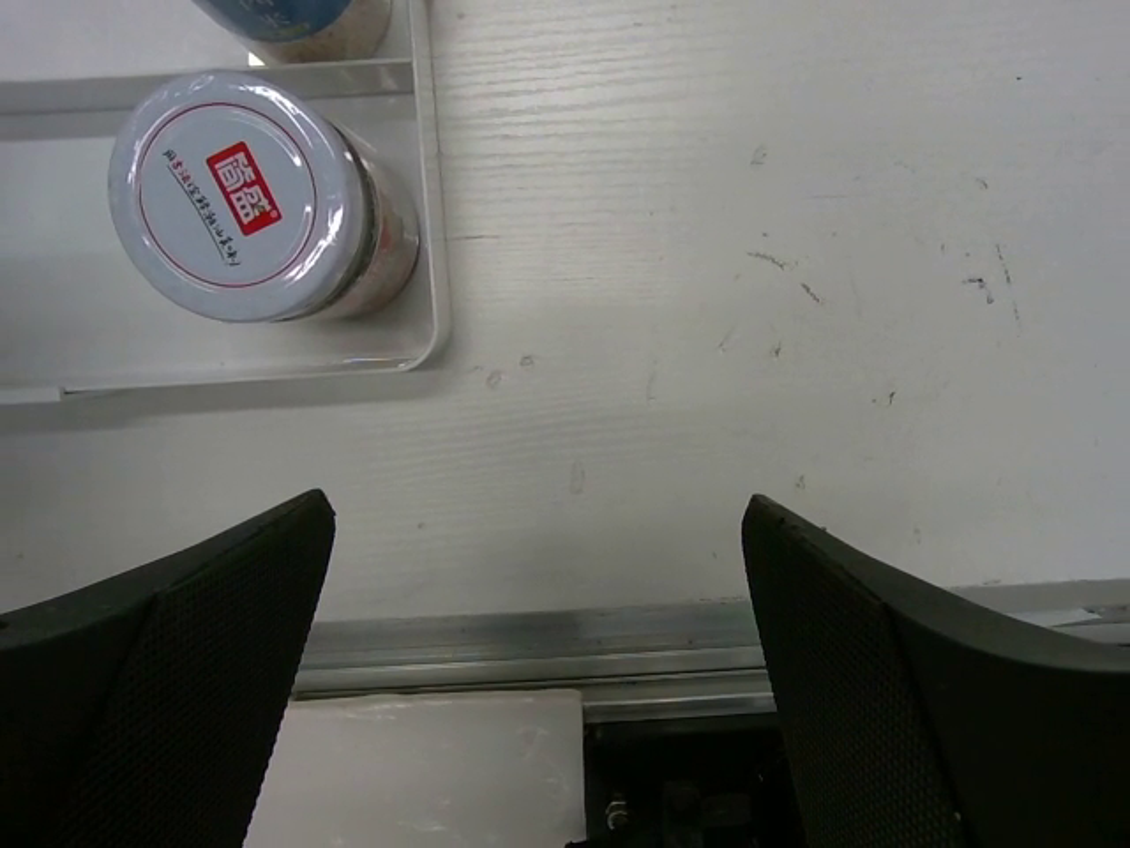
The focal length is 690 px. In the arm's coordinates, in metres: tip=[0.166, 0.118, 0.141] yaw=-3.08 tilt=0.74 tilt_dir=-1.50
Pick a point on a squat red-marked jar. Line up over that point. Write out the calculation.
Squat red-marked jar: at (253, 212)
Spot straight below the gripper: (554, 427)
Error right in the picture: about -0.073 m
Error up in the picture: about 0.067 m
Picture right, in the arm's axes = (cos(yaw), sin(yaw)) = (cos(-3.08), sin(-3.08)) = (-0.998, -0.062)
Picture up, in the arm's axes = (-sin(yaw), cos(yaw)) = (0.062, -0.998)
Move = error right * picture right + error up * picture up = -0.073 * (-0.998, -0.062) + 0.067 * (0.062, -0.998) = (0.077, -0.062) m
Goal = tip + move = (0.166, 0.118) + (0.077, -0.062) = (0.243, 0.056) m
Distance to move = sqrt(0.077^2 + (-0.062)^2) = 0.099 m
Lined up to begin with (within 0.02 m)? 0.099 >= 0.02, so no
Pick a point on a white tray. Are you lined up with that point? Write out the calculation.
White tray: at (83, 325)
Spot straight below the gripper: (554, 427)
Error right in the picture: about -0.185 m
Error up in the picture: about 0.039 m
Picture right, in the arm's axes = (cos(yaw), sin(yaw)) = (cos(-3.08), sin(-3.08)) = (-0.998, -0.062)
Picture up, in the arm's axes = (-sin(yaw), cos(yaw)) = (0.062, -0.998)
Move = error right * picture right + error up * picture up = -0.185 * (-0.998, -0.062) + 0.039 * (0.062, -0.998) = (0.187, -0.027) m
Goal = tip + move = (0.166, 0.118) + (0.187, -0.027) = (0.353, 0.091) m
Distance to move = sqrt(0.187^2 + (-0.027)^2) = 0.189 m
Lined up (within 0.02 m)? 0.189 >= 0.02, so no
